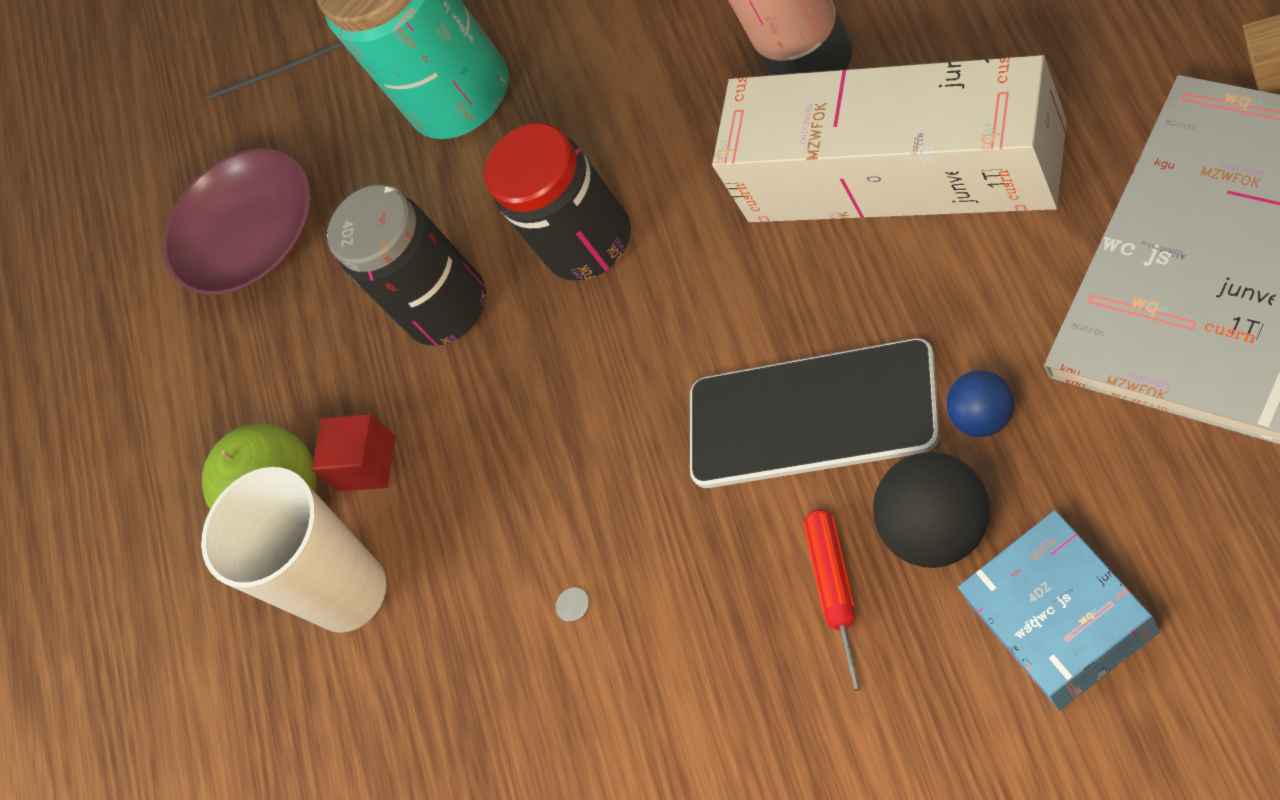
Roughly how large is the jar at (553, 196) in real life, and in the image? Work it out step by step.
Physical size ≈ 11.5 cm
Opposite edges: (504, 136), (611, 265)
Size in pixels = √((611 - 504)² + (265 - 136)²) = 168 px
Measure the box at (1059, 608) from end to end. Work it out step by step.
Physical size ≈ 8.8 cm
Opposite edges: (1007, 547), (1111, 670)
Size in pixels = √((1111 - 1007)² + (670 - 547)²) = 161 px
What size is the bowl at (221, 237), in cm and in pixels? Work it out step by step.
Physical size ≈ 12.6 cm
Opposite edges: (177, 282), (296, 162)
Size in pixels = √((296 - 177)² + (282 - 162)²) = 169 px
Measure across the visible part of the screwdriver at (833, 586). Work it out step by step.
Physical size ≈ 11.3 cm
Opposite edges: (816, 509), (856, 690)
Size in pixels = √((856 - 816)² + (690 - 509)²) = 185 px
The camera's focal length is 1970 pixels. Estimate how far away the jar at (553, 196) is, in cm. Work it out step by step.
Depth = focal length × physical size / size in pixels = 1970 × 11.5 / 168 = 134.9 cm
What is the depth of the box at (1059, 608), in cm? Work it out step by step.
Depth = focal length × physical size / size in pixels = 1970 × 8.8 / 161 = 107.7 cm
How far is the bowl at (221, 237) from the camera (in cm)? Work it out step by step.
Depth = focal length × physical size / size in pixels = 1970 × 12.6 / 169 = 146.9 cm
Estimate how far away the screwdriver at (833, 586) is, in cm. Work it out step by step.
Depth = focal length × physical size / size in pixels = 1970 × 11.3 / 185 = 120.3 cm
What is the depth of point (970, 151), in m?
1.187
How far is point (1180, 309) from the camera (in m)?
1.148
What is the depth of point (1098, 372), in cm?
115.0
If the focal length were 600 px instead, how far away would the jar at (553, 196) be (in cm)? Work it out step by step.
Depth = focal length × physical size / size in pixels = 600 × 11.5 / 168 = 41.1 cm
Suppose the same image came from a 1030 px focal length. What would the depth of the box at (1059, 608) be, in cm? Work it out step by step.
Depth = focal length × physical size / size in pixels = 1030 × 8.8 / 161 = 56.3 cm
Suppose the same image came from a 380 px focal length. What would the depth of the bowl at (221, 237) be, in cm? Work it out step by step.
Depth = focal length × physical size / size in pixels = 380 × 12.6 / 169 = 28.3 cm
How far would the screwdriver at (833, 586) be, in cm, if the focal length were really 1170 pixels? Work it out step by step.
Depth = focal length × physical size / size in pixels = 1170 × 11.3 / 185 = 71.5 cm
